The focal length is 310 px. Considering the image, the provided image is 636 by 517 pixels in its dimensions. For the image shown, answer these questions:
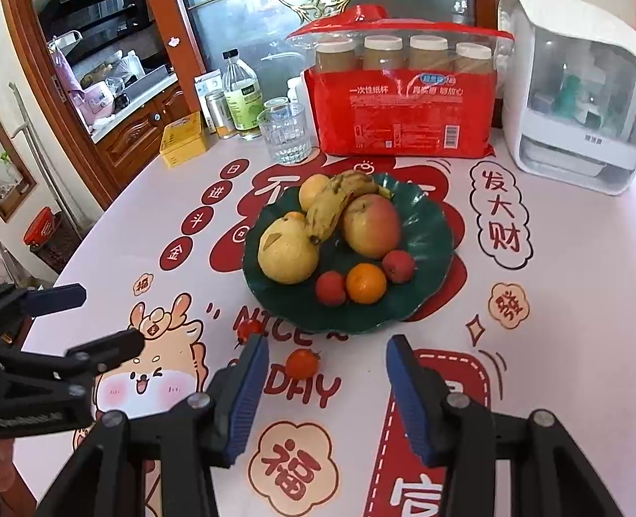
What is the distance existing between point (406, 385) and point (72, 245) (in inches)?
63.58

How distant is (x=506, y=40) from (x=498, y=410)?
46.8 centimetres

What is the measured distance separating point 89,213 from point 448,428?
1.74m

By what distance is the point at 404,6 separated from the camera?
0.40 m

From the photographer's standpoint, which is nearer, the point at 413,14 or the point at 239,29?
the point at 413,14

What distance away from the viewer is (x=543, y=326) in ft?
0.81

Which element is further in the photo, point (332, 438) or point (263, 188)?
point (263, 188)

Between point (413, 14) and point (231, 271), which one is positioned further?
point (413, 14)

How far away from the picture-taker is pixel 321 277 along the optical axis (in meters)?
0.29

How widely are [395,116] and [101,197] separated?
4.307 ft

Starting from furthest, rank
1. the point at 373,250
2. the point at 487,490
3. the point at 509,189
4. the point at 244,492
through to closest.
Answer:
the point at 509,189 > the point at 373,250 > the point at 244,492 > the point at 487,490

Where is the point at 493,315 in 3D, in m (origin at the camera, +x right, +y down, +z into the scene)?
(0.178, 0.058, 0.268)

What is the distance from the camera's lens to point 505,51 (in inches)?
12.09

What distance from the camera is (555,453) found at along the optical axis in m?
0.05

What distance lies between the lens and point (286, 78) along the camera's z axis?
569 mm

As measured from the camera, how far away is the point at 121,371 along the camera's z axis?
11.75 inches

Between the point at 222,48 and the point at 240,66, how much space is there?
0.451 ft

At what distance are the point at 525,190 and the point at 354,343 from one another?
342 millimetres

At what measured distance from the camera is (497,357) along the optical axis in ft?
0.79

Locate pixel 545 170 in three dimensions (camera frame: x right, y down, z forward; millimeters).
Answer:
(365, -145, 373)

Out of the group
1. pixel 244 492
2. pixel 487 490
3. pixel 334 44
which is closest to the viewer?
pixel 487 490

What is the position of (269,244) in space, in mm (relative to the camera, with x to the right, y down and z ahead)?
(-49, -14, 309)

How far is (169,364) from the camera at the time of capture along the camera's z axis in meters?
0.30
